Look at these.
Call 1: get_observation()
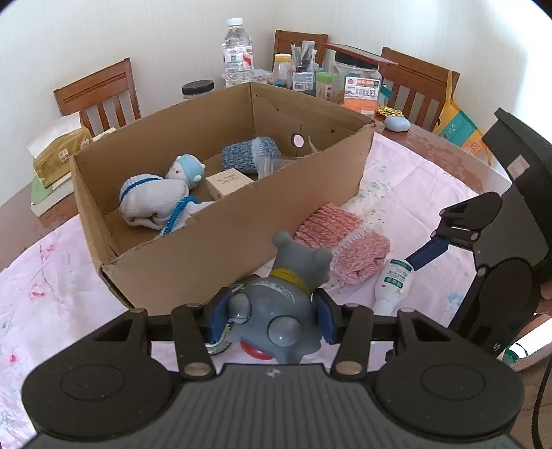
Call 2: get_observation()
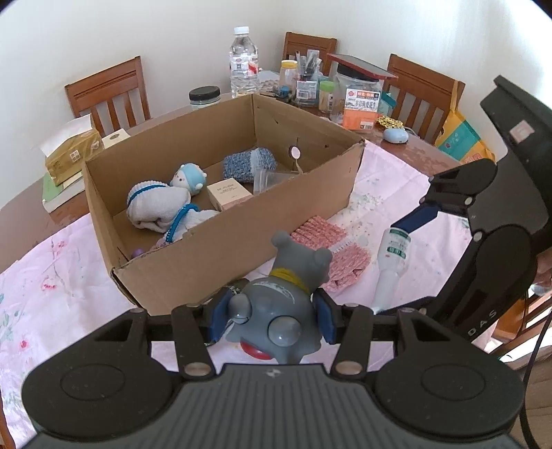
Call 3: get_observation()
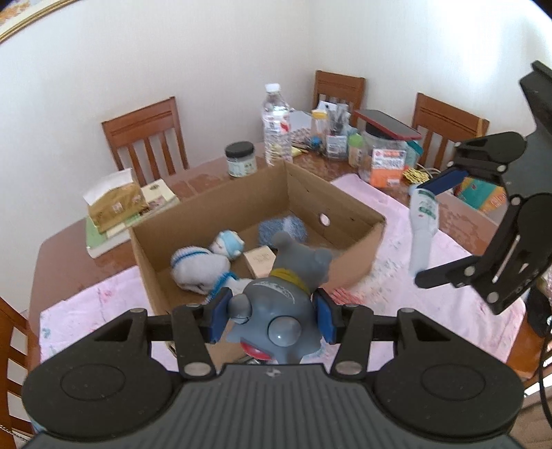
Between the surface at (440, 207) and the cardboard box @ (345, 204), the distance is 0.292 m.
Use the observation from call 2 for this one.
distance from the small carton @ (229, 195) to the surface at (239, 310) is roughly 0.206 m
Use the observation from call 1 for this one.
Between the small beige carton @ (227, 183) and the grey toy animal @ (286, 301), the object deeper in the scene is the small beige carton.
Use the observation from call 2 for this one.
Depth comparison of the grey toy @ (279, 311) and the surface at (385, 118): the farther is the surface at (385, 118).
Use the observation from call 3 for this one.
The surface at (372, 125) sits 0.472 m from the camera.
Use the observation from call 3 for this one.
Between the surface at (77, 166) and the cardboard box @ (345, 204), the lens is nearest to the cardboard box @ (345, 204).
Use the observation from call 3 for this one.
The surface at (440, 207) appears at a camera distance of 0.482 m.
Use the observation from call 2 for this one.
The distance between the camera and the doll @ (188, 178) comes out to 0.330 m.
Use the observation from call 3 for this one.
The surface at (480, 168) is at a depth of 0.163 m.
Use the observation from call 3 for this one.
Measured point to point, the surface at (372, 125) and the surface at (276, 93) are 0.222 m apart.
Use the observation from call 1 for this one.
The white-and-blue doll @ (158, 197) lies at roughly 0.264 m from the camera.
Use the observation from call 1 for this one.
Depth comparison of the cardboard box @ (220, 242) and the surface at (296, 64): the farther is the surface at (296, 64).
